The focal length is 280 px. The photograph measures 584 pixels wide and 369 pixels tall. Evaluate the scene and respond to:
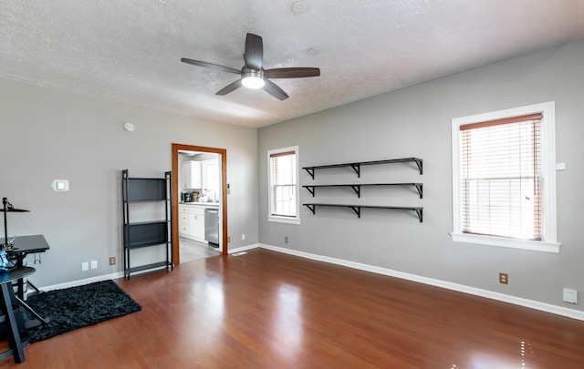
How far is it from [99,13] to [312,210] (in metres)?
3.89

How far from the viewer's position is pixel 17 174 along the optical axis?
337 centimetres

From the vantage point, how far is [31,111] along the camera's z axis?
347cm

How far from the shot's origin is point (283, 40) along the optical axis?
251cm

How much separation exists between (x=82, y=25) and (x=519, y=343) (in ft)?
14.6

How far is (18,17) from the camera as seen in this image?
213cm

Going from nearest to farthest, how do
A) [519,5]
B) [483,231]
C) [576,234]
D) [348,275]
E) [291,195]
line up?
[519,5], [576,234], [483,231], [348,275], [291,195]

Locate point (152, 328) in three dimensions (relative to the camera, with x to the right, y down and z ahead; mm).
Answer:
(-1315, 1362, 2602)

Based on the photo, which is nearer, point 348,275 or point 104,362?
point 104,362

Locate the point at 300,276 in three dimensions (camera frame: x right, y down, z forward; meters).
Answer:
(0.13, 1.36, 4.06)

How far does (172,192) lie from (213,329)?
2.75 metres

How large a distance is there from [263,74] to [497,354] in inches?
118

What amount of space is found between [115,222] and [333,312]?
11.2ft

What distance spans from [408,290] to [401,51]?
278 cm

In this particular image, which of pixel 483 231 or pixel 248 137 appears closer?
pixel 483 231

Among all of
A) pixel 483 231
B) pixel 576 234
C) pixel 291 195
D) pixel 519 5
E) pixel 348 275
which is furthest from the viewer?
pixel 291 195

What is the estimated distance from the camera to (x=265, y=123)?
564 centimetres

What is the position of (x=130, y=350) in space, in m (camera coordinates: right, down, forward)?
(-1.32, 1.36, 2.26)

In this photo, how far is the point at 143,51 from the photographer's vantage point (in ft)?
8.75

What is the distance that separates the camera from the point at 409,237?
3.79 meters

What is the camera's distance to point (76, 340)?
2.43m

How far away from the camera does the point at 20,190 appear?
3379 millimetres

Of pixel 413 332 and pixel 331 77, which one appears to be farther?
pixel 331 77
